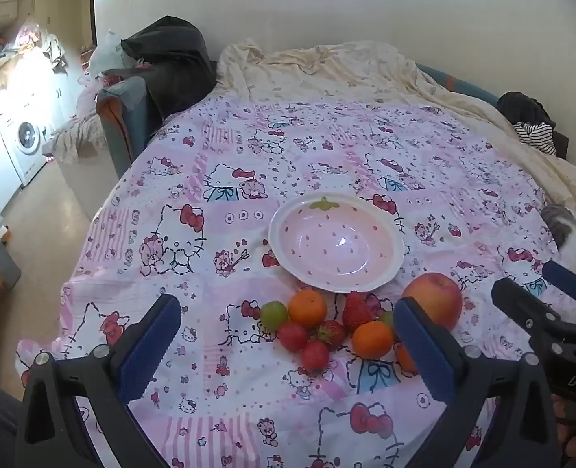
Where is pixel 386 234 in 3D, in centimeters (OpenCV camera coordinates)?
(15.5, 0.1, 37.2)

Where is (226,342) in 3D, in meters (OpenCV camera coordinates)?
(-0.064, 0.115, 0.242)

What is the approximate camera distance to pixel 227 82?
105.7 cm

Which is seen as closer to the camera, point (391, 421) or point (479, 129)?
point (391, 421)

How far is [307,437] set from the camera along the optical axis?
0.164 meters

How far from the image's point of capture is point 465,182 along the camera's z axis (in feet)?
1.590

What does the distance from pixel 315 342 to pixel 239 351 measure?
0.261 feet

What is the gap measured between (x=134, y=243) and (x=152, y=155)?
205mm

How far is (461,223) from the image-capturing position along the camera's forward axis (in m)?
0.384

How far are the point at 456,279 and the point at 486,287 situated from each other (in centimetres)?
5.4

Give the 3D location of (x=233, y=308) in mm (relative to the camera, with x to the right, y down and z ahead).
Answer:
(-60, 83, 265)

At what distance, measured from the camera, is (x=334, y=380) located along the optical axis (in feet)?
0.687

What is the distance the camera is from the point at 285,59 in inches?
47.43

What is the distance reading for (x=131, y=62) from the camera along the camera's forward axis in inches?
30.50

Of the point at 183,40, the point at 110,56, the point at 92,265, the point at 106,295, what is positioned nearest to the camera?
the point at 106,295

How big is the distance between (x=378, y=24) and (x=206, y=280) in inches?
74.76

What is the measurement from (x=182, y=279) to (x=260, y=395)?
0.165 metres

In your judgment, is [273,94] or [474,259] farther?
[273,94]

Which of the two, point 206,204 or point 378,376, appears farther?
point 206,204

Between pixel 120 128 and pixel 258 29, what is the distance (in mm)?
1287

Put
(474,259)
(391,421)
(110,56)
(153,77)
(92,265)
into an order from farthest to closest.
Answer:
(110,56), (153,77), (474,259), (92,265), (391,421)

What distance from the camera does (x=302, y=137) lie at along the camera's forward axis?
58.7 centimetres

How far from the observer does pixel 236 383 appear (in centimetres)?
21.6
